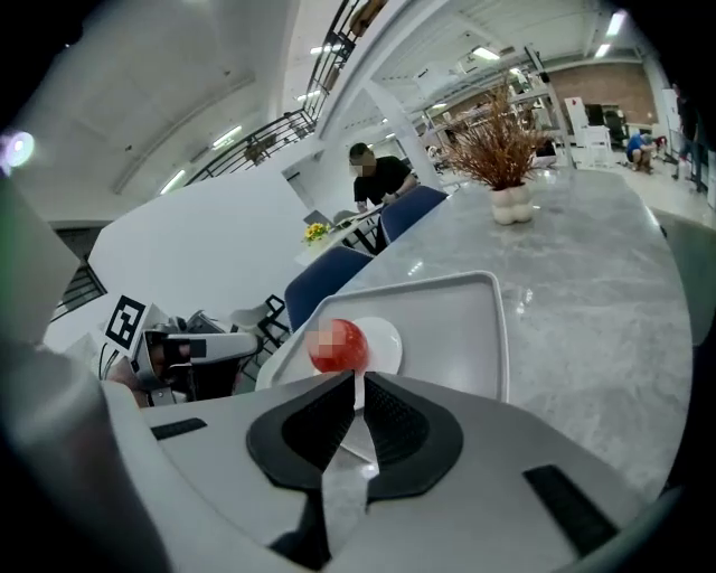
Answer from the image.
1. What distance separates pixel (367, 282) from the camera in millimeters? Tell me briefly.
Seen from the camera, pixel (367, 282) lies at a depth of 450mm.
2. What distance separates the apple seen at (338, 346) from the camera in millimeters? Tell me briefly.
Seen from the camera, the apple seen at (338, 346) lies at a depth of 193mm.
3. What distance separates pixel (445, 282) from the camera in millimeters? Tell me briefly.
Seen from the camera, pixel (445, 282) lies at a depth of 255mm.
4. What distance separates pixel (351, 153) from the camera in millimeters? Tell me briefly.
Seen from the camera, pixel (351, 153) lies at a depth of 1107mm.
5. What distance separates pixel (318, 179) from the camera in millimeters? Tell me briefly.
Seen from the camera, pixel (318, 179) lies at a depth of 4179mm.
